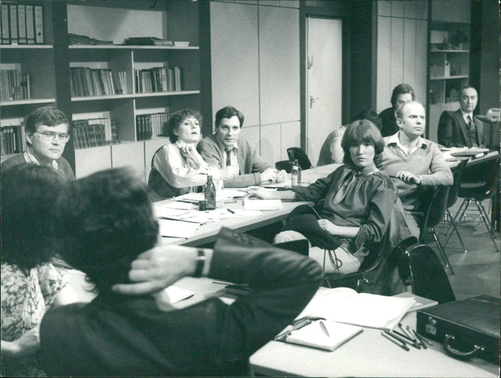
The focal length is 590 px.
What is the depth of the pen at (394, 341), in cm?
180.3
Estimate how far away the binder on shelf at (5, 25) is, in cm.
446.9
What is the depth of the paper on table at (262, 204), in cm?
374.0
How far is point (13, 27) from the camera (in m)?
4.55
